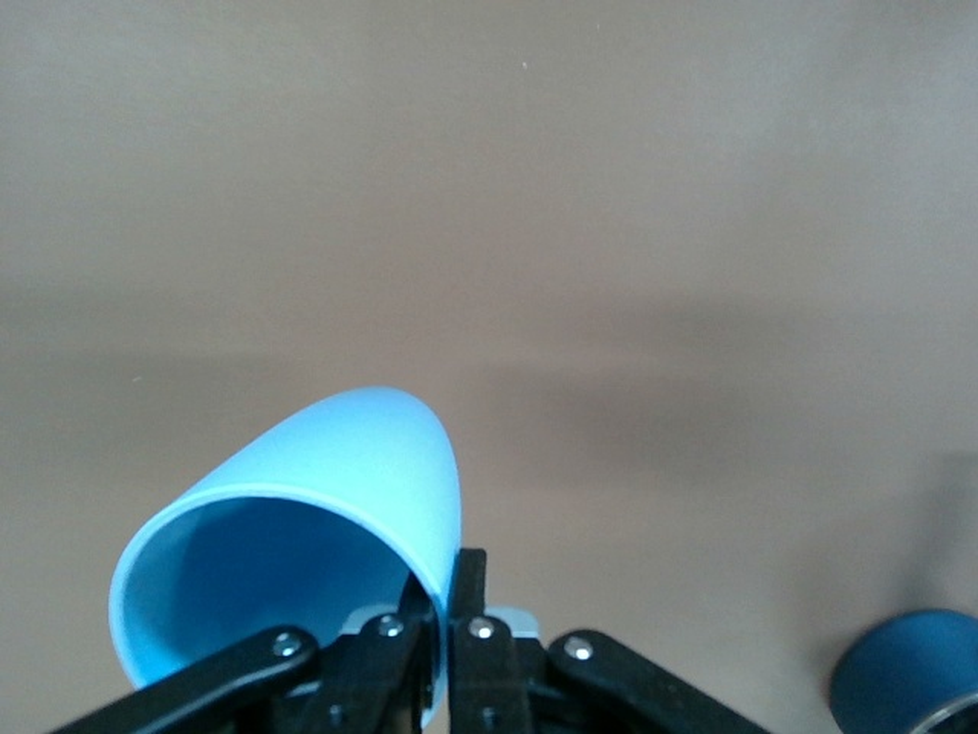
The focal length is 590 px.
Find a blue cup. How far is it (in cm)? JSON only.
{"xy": [307, 531], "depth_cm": 21.1}
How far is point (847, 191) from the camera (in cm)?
39.0
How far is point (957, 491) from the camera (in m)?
0.47
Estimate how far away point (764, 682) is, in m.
0.52
